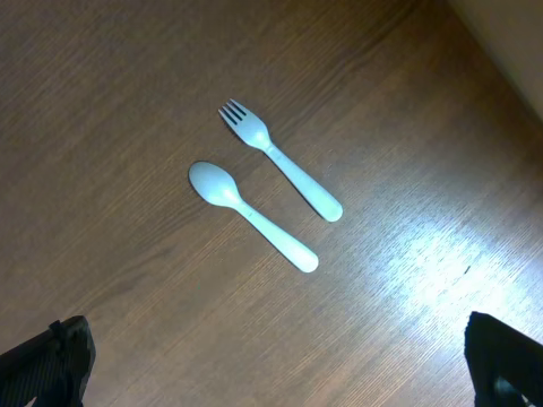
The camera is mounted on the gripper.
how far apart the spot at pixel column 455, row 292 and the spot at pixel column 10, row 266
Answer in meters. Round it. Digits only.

0.46

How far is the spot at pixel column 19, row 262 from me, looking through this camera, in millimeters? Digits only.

347

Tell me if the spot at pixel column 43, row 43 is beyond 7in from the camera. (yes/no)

yes

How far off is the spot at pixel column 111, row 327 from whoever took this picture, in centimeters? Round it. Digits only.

36

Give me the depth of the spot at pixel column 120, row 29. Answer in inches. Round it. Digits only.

13

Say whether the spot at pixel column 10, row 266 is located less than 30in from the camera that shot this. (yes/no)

yes

